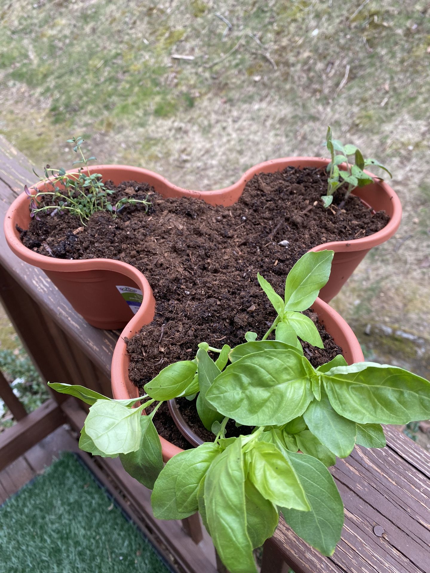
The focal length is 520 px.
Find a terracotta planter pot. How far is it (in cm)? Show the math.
Pixel: (113, 274)
Opposite edges: (16, 254), (400, 208)
Apparent size = √((400 - 16)² + (254 - 208)²) = 387 px
Real size ≈ 32.9 cm
Depth = focal length · real size / apparent size = 520 · 32.9 / 387 = 44.2 cm
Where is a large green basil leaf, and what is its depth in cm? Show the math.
Pixel: (263, 388)
Opposite edges: (208, 400), (309, 379)
Apparent size = √((309 - 208)² + (400 - 379)²) = 103 px
Real size ≈ 5.4 cm
Depth = focal length · real size / apparent size = 520 · 5.4 / 103 = 27.3 cm
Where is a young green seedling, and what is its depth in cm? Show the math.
Pixel: (75, 192)
Opposite edges: (24, 187), (147, 196)
Apparent size = √((147 - 24)² + (196 - 187)²) = 123 px
Real size ≈ 11.2 cm
Depth = focal length · real size / apparent size = 520 · 11.2 / 123 = 47.3 cm
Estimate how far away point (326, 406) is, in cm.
28.2
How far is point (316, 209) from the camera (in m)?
0.485
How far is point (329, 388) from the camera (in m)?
0.282
